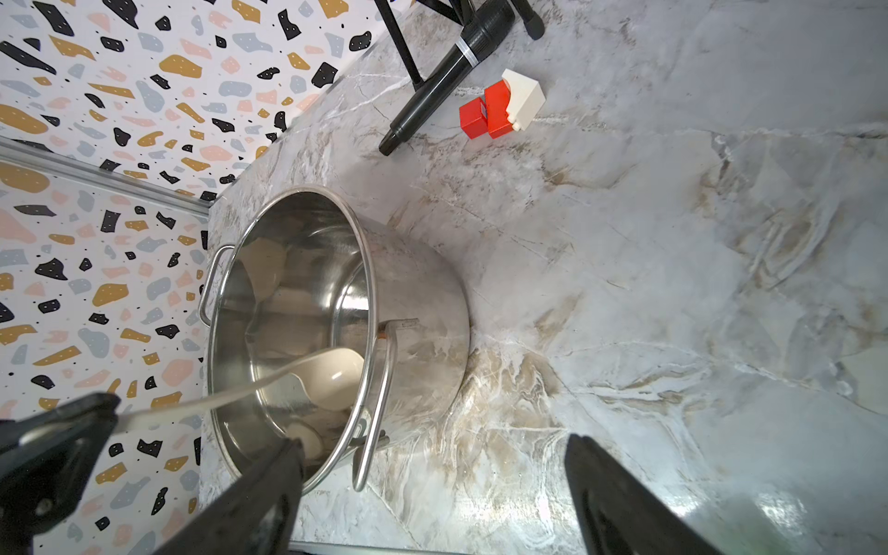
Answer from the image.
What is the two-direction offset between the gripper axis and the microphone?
Move 5 centimeters to the right and 17 centimeters up.
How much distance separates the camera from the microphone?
I'd estimate 37 centimeters.
